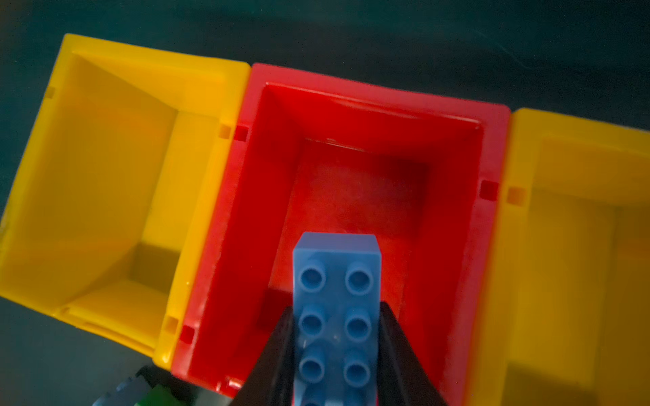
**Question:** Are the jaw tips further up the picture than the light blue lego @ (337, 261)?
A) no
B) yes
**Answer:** A) no

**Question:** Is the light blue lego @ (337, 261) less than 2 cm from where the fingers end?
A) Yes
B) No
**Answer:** B) No

